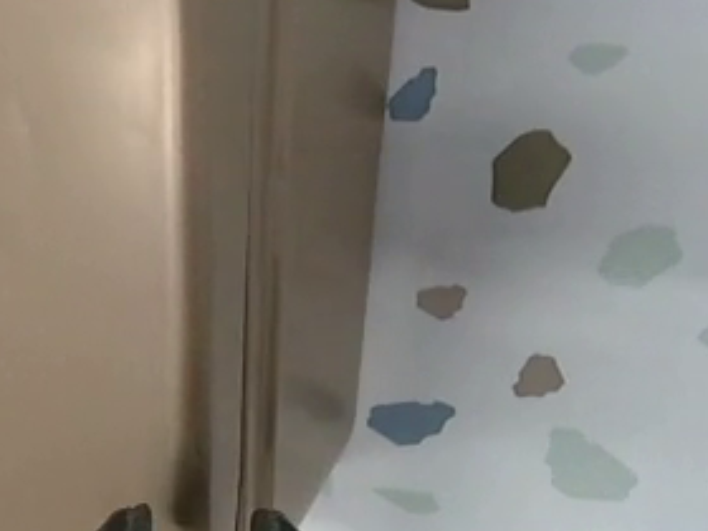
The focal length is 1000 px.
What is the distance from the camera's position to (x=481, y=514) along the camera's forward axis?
0.221 metres

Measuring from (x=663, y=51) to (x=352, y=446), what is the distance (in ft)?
0.335

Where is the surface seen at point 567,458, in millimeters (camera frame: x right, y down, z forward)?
(43, 40, 208)

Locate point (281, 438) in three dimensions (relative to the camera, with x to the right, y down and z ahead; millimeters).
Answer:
(-12, 28, 161)

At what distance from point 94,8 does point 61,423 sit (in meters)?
0.063

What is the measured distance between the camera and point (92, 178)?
12.8cm

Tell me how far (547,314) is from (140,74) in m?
0.104

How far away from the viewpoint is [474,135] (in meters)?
0.187

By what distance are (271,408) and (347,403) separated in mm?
55

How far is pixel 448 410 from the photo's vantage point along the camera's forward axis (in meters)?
0.212

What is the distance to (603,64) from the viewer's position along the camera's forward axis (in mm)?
176

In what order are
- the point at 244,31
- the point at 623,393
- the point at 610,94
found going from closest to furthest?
the point at 244,31 → the point at 610,94 → the point at 623,393

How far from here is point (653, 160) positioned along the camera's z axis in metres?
0.180

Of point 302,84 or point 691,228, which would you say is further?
point 691,228

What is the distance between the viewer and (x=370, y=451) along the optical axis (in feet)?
0.730

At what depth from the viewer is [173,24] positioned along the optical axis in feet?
0.382

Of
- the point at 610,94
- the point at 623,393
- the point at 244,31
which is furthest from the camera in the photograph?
the point at 623,393

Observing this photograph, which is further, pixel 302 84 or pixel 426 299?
pixel 426 299

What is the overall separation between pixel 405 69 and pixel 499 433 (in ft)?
0.252

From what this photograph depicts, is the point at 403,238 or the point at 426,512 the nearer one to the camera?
the point at 403,238

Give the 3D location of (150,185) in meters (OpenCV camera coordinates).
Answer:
(-0.026, -0.010, 0.126)

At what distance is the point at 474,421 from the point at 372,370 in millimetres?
24

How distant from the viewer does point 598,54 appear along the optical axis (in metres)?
0.175
